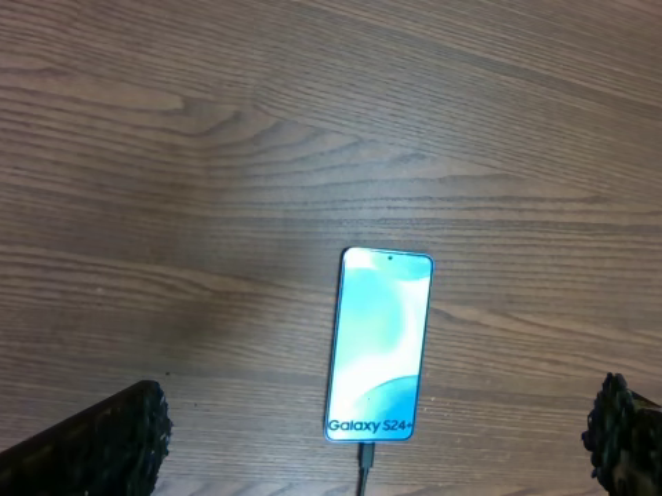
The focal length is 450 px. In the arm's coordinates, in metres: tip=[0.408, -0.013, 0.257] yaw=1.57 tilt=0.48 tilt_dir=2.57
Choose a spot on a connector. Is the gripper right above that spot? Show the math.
Connector: pixel (364, 452)
Spot straight below the gripper: (292, 272)
Gap right in the image ≈ 0.057 m
Gap up in the image ≈ -0.151 m
Image right, in the arm's axes = (cos(yaw), sin(yaw)) = (cos(1.57), sin(1.57)) = (0.001, 1.000)
Image up, in the arm's axes = (-sin(yaw), cos(yaw)) = (-1.000, 0.001)
Move = gap right × image right + gap up × image up = 0.057 × (0.001, 1.000) + (-0.151) × (-1.000, 0.001) = (0.151, 0.057) m
Target = tip + move = (0.408, -0.013) + (0.151, 0.057) = (0.559, 0.044) m
Distance to move = √(0.151² + 0.057²) = 0.161 m
Lined up (within 0.02 m)? 0.161 ≥ 0.02, so no
